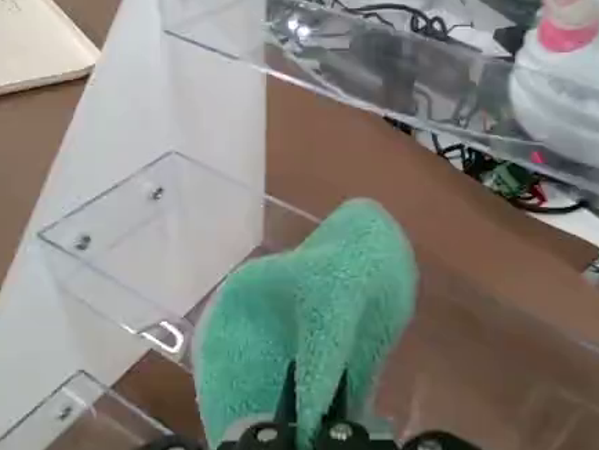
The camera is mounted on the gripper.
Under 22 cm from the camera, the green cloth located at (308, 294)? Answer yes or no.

Yes

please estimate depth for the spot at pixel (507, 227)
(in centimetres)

42.1 cm or so.

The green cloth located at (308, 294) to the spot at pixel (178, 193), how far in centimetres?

Roughly 15.7 cm.

